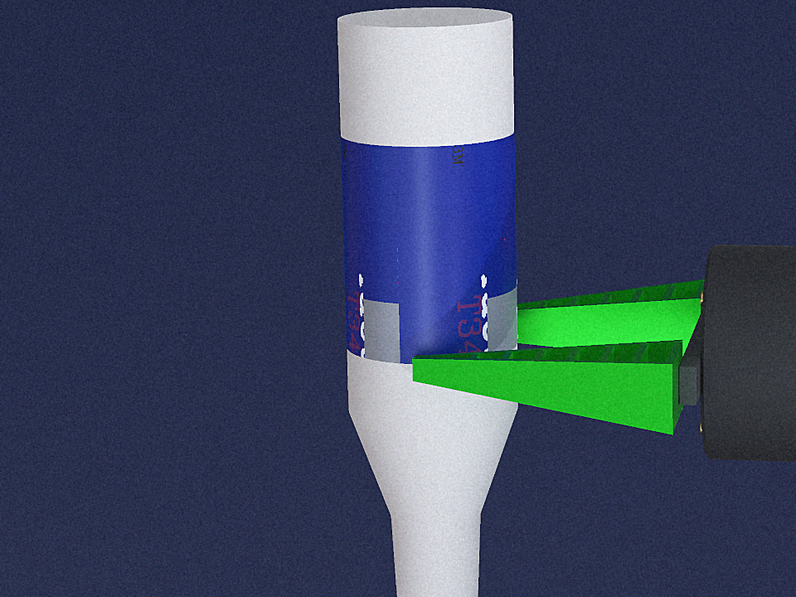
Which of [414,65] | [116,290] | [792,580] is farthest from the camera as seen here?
[116,290]

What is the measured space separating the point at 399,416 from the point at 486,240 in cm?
6.8

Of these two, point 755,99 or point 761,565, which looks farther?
point 755,99

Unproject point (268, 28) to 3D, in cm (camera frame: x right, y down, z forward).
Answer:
(-9.9, -20.6, 205.3)

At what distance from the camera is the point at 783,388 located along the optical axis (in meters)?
0.89

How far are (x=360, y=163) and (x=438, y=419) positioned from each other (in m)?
0.09

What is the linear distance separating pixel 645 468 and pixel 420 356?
35.34 inches

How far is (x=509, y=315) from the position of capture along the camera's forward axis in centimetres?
93.1

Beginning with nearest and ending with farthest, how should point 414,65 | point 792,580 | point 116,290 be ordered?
point 414,65
point 792,580
point 116,290

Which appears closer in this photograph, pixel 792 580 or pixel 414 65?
pixel 414 65

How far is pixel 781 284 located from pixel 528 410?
934 millimetres

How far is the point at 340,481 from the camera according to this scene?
1.79 m

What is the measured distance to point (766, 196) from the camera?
6.338 feet

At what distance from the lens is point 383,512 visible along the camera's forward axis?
1.78 m

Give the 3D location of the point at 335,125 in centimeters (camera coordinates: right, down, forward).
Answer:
(-4.6, -12.8, 199.0)

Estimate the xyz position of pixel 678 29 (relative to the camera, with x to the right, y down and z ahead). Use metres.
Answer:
(0.212, -0.203, 2.036)

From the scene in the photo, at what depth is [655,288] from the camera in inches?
38.82

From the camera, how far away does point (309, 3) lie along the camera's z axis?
2.07 m

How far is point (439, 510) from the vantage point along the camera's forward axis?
0.94 meters

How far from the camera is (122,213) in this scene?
1.95m

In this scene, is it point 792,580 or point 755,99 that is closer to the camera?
point 792,580

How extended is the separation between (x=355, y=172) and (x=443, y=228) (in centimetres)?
3.7

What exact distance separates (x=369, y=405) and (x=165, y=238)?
1014mm
